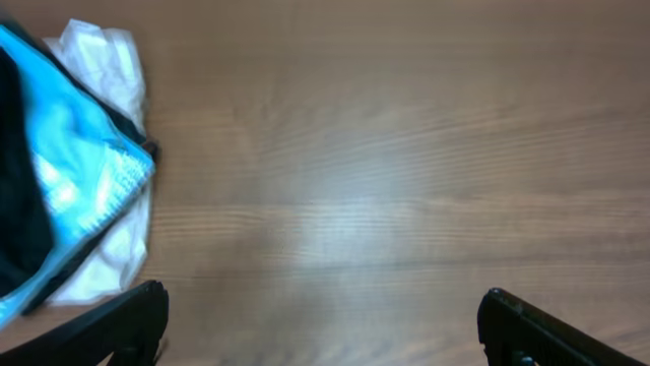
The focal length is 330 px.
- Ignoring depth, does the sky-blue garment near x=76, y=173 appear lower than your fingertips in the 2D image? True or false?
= false
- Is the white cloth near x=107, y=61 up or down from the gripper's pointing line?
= up
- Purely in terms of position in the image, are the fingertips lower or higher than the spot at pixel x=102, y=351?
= higher
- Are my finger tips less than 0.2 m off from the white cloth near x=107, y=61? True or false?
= false
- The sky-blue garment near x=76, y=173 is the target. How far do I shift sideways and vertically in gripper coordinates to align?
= left 0.215 m and down 0.043 m
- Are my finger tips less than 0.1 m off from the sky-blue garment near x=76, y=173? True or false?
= false
